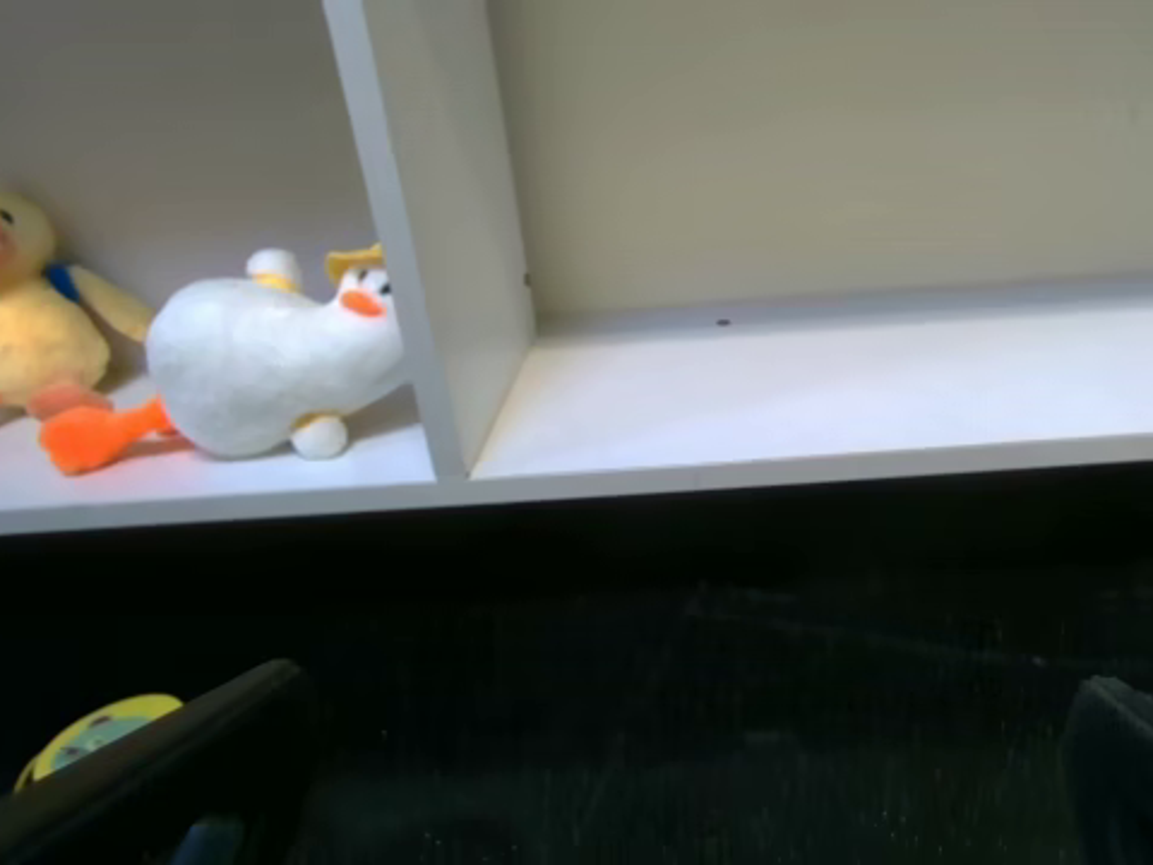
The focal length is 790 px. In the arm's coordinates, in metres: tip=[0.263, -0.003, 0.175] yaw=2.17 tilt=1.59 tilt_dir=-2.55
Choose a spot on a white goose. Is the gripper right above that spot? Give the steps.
White goose: at (275, 361)
Spot straight below the gripper: below the picture
Gap right in the picture ≈ -0.179 m
Gap up in the picture ≈ 0.227 m
Picture right, in the arm's axes = (cos(yaw), sin(yaw)) = (cos(2.17), sin(2.17)) = (-0.564, 0.826)
Picture up, in the arm's axes = (-sin(yaw), cos(yaw)) = (-0.826, -0.564)
Move = gap right · picture right + gap up · picture up = -0.179 · (-0.564, 0.826) + 0.227 · (-0.826, -0.564) = (-0.087, -0.276) m
New position = tip + move = (0.263, -0.003) + (-0.087, -0.276) = (0.176, -0.279) m
Length of the move = √((-0.087)² + (-0.276)²) = 0.289 m
Lined up (within 0.02 m)? 0.289 ≥ 0.02, so no
